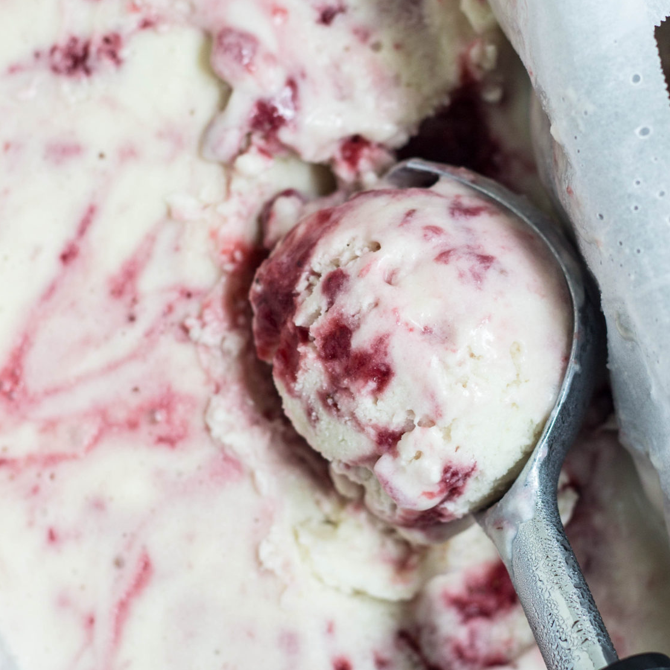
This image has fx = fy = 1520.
Relative to the camera, the metal scoop bowl at x=541, y=473 sits at a depth of 251 millimeters.
Measured from the camera, the scoop of ice cream at x=414, y=344 is 242 millimeters away.
A gripper closing on the scoop of ice cream at x=414, y=344 needs an opening of about 49 millimeters.
